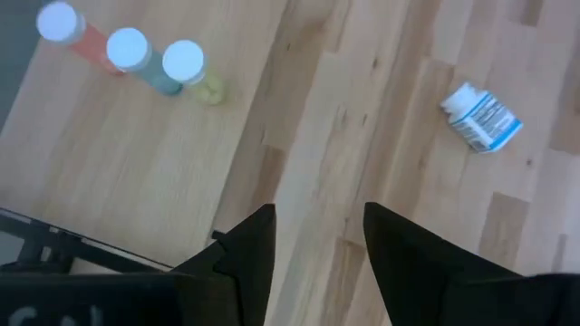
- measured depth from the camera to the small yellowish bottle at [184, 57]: 18.2 centimetres
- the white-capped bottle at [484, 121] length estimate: 8.2 centimetres
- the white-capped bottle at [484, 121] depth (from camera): 34.1 centimetres
